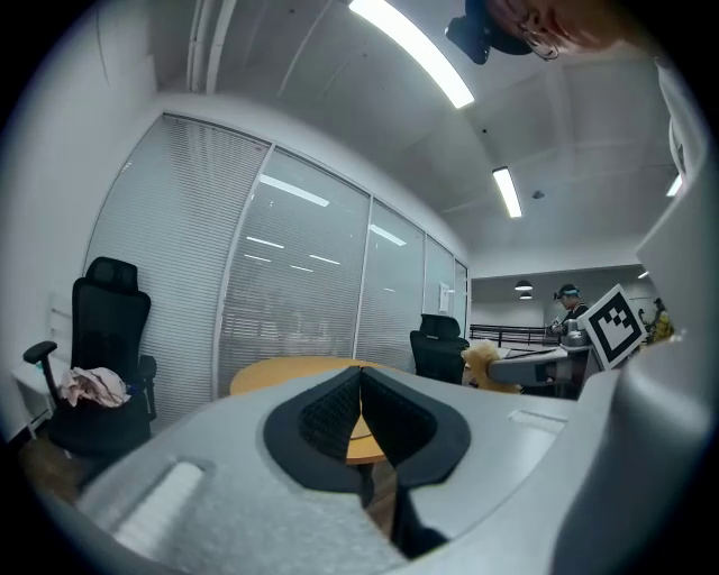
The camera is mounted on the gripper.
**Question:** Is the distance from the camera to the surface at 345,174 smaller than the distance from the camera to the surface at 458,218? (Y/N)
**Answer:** Y

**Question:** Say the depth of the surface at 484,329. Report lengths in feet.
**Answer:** 11.6 feet

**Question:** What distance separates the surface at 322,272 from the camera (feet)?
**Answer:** 4.6 feet

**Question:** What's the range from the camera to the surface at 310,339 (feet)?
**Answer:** 4.3 feet

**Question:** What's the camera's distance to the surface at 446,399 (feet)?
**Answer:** 0.2 feet

